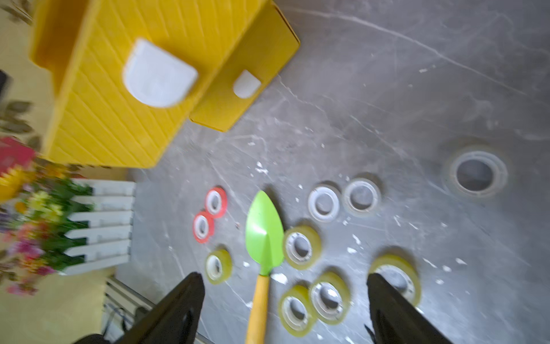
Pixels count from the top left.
the bright green plastic trowel side relative to gripper (left/right) = Left
left or right the yellow roll @ column 218, row 267 = Left
end effector to the yellow roll @ column 218, row 267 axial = 6.6 in
distance from camera to the bright green plastic trowel = 11.3 in
